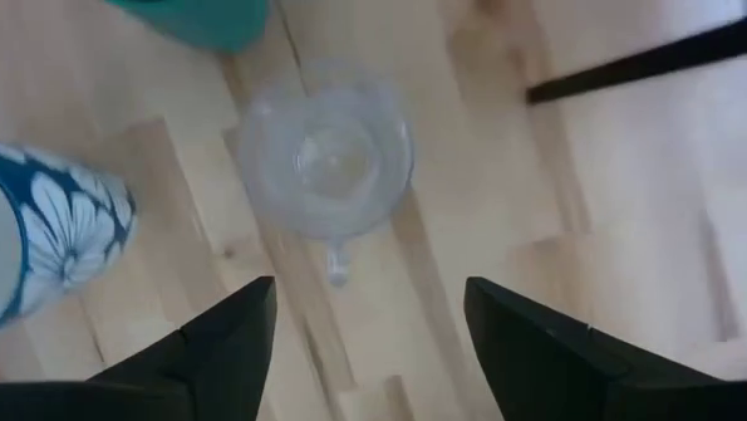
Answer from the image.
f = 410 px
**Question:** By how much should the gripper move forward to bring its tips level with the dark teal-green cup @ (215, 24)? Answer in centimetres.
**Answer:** Around 10 cm forward.

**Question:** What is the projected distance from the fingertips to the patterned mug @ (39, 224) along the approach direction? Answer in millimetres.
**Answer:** 50 mm forward.

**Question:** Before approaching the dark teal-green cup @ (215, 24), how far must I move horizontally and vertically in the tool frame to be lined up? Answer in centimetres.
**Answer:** You'd move 7 cm to the left and 8 cm up.

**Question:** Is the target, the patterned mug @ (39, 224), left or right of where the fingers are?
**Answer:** Left!

